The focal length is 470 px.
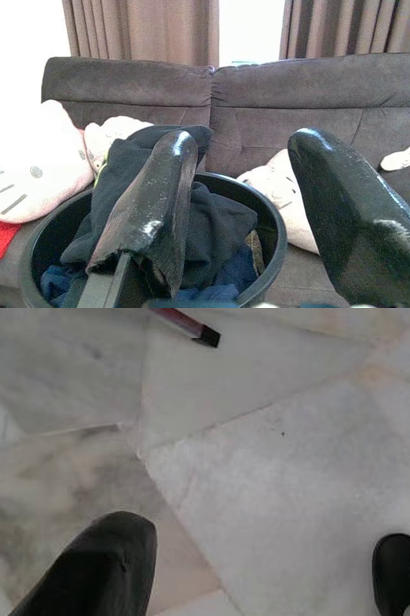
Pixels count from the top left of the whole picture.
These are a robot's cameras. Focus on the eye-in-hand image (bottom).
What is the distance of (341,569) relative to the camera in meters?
0.62

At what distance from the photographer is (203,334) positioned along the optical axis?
0.69m

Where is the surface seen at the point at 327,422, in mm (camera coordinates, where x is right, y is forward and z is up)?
(170, 648, 54)

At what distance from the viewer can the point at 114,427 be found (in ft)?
2.41

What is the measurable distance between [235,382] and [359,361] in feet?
0.58

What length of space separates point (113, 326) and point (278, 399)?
11.00 inches

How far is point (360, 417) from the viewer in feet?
2.09

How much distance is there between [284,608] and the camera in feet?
2.07

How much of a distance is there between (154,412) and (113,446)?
8.1 cm

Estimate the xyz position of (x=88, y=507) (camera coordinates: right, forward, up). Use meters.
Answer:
(-0.175, 0.735, -0.072)

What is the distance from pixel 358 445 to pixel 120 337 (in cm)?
39.0

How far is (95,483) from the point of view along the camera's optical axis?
73.5 centimetres

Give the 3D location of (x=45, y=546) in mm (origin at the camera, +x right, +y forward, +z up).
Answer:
(-245, 751, -132)

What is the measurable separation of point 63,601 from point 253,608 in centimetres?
61.4

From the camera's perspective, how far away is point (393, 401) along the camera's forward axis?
62.9 cm

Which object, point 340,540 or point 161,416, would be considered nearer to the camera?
point 340,540

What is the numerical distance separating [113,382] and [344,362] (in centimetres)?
34.2

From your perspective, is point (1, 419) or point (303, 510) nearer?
point (303, 510)

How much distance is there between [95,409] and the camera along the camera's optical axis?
2.452 ft

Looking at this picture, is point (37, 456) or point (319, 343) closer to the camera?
point (319, 343)

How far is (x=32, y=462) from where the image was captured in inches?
30.39
